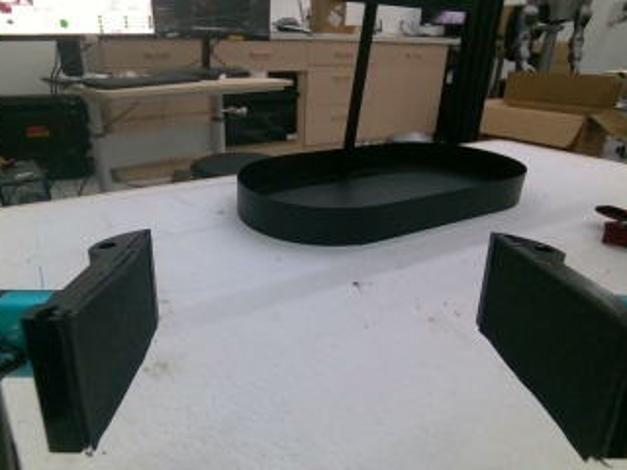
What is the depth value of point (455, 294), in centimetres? 28.3 centimetres
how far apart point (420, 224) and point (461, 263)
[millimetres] 58 millimetres
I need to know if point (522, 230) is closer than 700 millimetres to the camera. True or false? true
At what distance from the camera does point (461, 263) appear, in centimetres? 32.9 centimetres
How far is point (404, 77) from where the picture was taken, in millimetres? 2716 millimetres
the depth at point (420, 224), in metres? 0.374 metres
